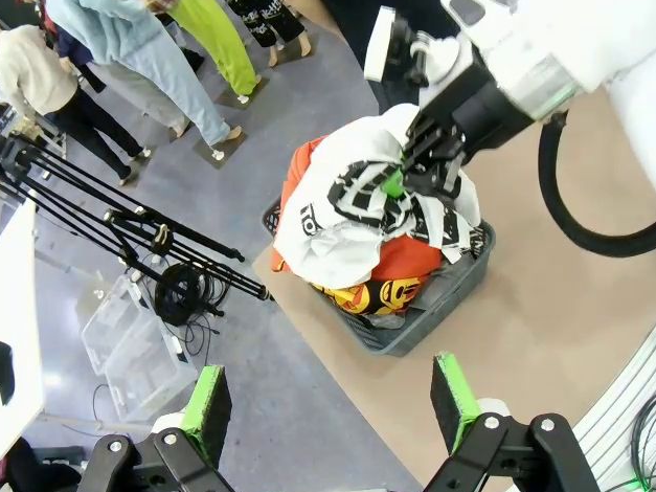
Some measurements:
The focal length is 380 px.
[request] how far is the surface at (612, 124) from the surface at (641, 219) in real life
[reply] That's roughly 20.3 centimeters.
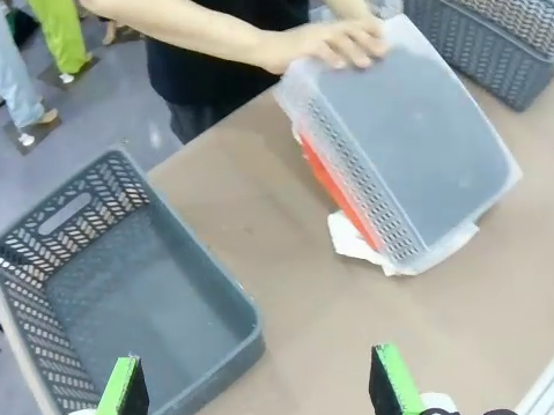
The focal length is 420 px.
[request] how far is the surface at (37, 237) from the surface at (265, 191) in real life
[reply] That's roughly 31.7 centimeters.
